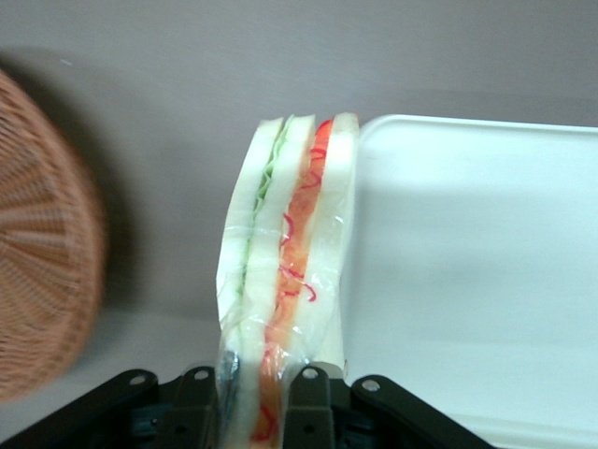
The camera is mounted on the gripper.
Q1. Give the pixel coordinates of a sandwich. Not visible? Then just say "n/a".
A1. (285, 280)

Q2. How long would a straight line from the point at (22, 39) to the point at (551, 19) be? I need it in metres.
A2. About 0.378 m.

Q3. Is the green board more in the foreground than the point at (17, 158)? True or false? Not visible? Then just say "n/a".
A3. n/a

